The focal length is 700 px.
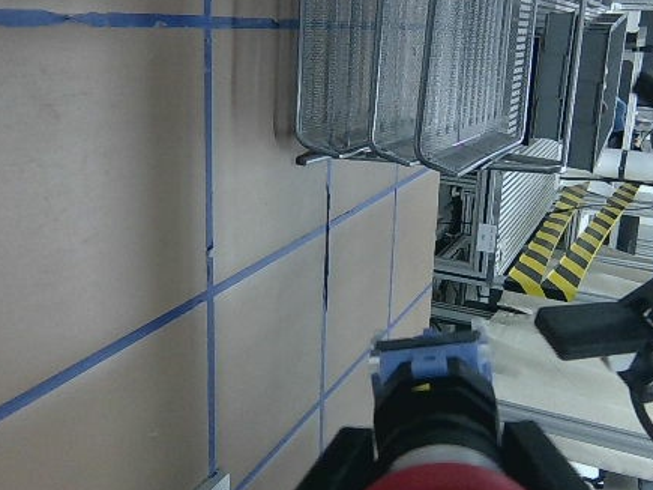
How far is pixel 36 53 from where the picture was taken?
0.43 metres

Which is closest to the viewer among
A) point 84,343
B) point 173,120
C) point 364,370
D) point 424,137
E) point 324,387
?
point 84,343

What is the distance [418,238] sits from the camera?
1.22 meters

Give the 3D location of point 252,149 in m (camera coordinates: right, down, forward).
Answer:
(-0.071, -0.092, 0.676)

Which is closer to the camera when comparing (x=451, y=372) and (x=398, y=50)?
(x=451, y=372)

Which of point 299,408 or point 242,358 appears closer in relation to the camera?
point 242,358

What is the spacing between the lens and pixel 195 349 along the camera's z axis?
2.133ft

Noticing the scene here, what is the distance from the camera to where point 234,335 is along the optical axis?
2.318ft

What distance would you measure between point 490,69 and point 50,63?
537 millimetres

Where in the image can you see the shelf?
(412, 27)

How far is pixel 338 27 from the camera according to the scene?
0.72 meters

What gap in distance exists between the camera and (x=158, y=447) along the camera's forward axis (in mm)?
624

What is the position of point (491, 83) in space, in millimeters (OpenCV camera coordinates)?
(203, -198, 835)

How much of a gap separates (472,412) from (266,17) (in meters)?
0.57

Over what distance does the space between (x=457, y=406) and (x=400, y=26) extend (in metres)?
0.59

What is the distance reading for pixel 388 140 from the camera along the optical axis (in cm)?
70.1

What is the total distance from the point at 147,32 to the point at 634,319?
38.9 centimetres

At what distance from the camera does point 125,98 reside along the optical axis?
509 millimetres
